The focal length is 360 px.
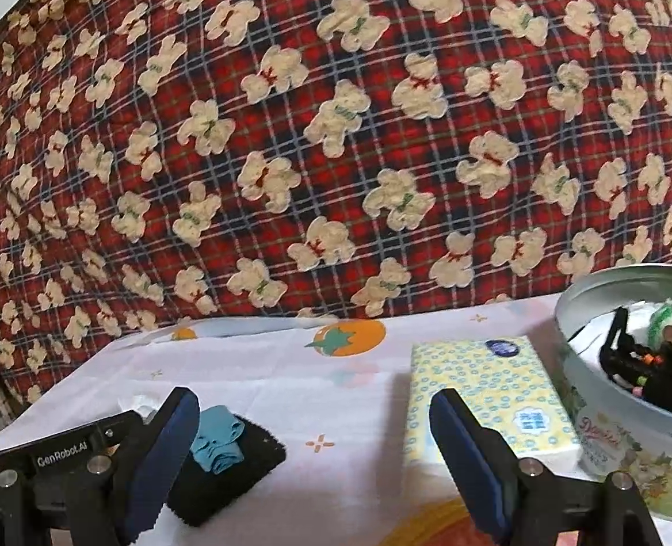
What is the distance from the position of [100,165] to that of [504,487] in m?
0.540

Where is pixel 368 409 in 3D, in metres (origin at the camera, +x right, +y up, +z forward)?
(0.028, -0.111, 0.274)

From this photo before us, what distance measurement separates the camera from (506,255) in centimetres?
39.6

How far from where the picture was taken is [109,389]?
371 mm

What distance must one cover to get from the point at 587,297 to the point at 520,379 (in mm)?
172

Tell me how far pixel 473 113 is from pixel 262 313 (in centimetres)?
35.6

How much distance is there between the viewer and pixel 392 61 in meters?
0.327

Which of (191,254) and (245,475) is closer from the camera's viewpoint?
(245,475)

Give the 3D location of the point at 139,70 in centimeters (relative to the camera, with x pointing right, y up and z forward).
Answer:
(-25.0, 27.3, 35.6)

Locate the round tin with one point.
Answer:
(665, 453)

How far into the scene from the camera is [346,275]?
0.419 metres

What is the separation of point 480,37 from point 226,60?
0.942 feet

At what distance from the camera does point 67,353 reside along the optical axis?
56.5 centimetres

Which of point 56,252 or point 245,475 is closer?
point 245,475

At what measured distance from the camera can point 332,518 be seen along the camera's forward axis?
0.173 m

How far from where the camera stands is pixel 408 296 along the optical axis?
42.9 cm

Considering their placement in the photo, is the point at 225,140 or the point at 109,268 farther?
the point at 109,268

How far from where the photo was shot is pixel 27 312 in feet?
1.795
